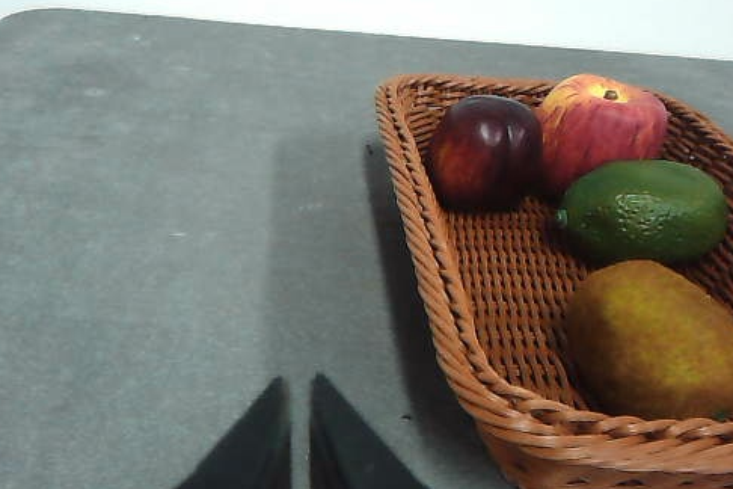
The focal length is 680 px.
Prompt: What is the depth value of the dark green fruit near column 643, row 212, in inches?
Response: 12.9 in

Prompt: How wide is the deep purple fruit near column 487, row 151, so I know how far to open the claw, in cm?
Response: 6.1 cm

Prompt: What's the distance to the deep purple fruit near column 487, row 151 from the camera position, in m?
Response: 0.365 m

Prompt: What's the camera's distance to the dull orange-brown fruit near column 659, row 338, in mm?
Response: 246 mm

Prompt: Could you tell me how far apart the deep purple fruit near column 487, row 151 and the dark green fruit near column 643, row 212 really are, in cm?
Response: 8.1 cm

